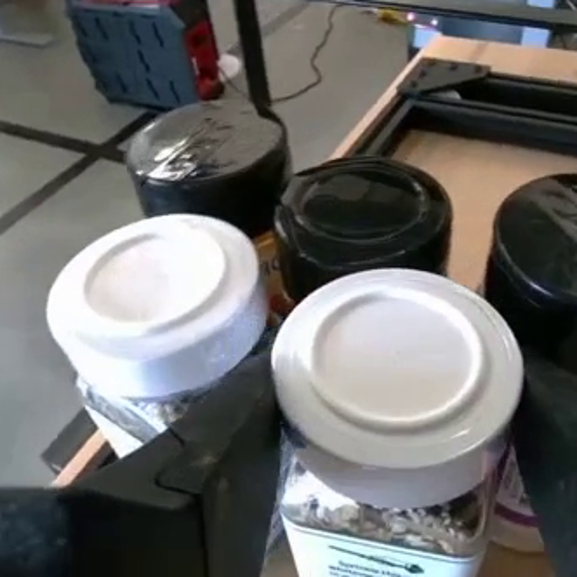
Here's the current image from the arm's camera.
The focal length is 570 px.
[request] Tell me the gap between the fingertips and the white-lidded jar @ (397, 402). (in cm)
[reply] around 1.8 centimeters
